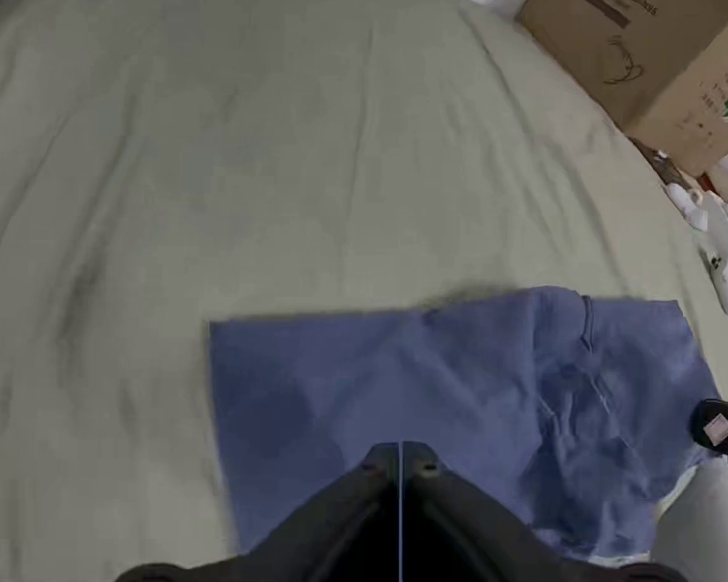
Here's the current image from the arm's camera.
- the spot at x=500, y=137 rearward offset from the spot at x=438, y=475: 28.1 cm.
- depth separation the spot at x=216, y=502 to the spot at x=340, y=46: 23.0 cm.
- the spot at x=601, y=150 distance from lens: 46.5 cm.
